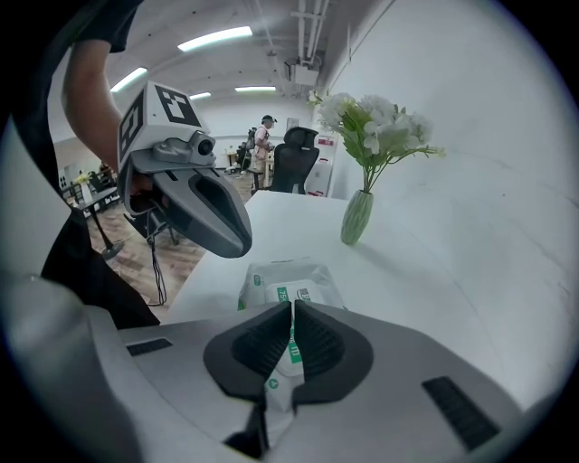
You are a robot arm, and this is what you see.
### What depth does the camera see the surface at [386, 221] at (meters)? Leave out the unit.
0.490

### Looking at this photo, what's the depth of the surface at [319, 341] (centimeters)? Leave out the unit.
6.6

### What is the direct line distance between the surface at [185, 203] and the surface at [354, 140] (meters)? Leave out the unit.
0.273

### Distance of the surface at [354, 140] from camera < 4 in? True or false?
false

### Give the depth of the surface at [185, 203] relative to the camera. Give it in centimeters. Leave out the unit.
9.5

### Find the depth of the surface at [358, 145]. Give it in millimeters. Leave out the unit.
215

